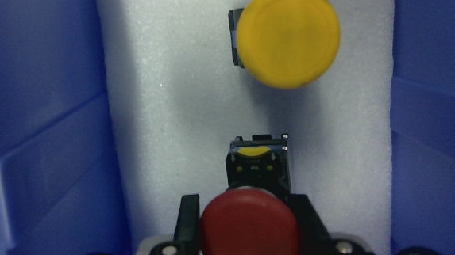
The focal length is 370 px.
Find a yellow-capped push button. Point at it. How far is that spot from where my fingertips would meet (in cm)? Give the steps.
Where the fingertips would meet: at (244, 218), depth: about 16.0 cm
Yellow-capped push button: at (288, 30), depth: about 13.5 cm
Forward = object depth - fingertip depth = 13.5 - 16.0 = -2.5 cm
Right of the fingertips: about 1.5 cm
Down from the fingertips: about -7.9 cm
Total distance = sqrt(forward^2 + right^2 + down^2) = sqrt((-2.5)^2 + 1.5^2 + (-7.9)^2) = 8.4 cm
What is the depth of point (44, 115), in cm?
15.0
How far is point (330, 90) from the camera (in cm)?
22.0
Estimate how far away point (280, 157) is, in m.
0.17
